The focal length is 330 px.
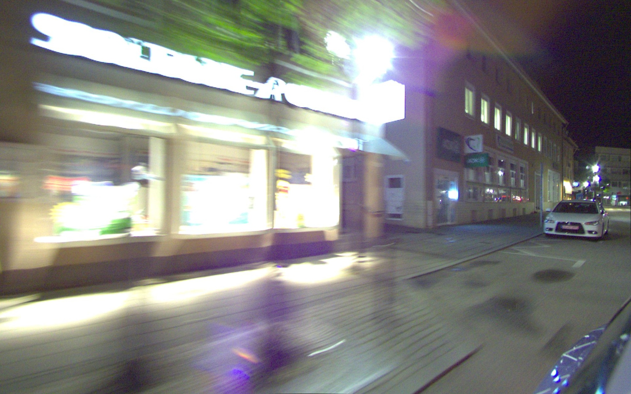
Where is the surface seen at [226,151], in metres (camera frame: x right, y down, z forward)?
(-2.82, -1.33, 10.83)

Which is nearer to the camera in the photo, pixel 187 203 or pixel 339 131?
pixel 187 203

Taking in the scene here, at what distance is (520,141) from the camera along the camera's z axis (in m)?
26.3

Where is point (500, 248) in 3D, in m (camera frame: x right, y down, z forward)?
(5.55, 1.57, 9.60)

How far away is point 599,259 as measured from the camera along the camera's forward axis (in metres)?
7.99

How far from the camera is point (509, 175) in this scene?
24.3m

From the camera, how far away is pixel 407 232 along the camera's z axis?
12.6m

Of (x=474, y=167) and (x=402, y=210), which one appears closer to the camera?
(x=402, y=210)

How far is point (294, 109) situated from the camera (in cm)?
293

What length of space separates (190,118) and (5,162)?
9.02 feet

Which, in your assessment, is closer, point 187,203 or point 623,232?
point 187,203

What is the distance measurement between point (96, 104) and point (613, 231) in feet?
63.3

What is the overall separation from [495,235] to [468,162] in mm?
6538

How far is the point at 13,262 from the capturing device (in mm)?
4717

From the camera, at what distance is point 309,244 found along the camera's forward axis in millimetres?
8004

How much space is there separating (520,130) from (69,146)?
98.6ft

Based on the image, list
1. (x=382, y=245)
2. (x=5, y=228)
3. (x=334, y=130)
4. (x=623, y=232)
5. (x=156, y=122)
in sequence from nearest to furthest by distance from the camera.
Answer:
(x=5, y=228), (x=156, y=122), (x=334, y=130), (x=382, y=245), (x=623, y=232)

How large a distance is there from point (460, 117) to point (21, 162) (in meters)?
18.1

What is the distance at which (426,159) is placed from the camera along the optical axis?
583 inches

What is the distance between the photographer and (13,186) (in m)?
4.74

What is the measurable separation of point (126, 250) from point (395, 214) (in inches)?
611

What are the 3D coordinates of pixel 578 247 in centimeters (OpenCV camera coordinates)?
(806, 158, 985)

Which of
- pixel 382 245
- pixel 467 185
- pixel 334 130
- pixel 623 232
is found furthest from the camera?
pixel 467 185
